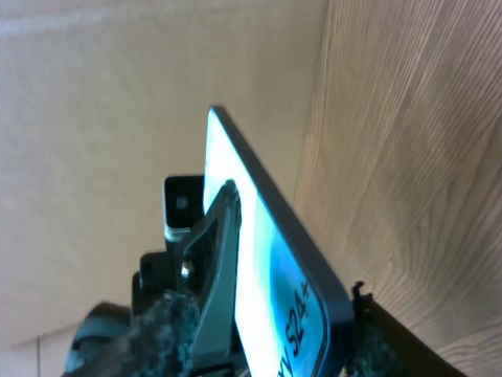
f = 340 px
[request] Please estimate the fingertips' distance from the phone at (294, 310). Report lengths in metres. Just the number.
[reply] 0.006
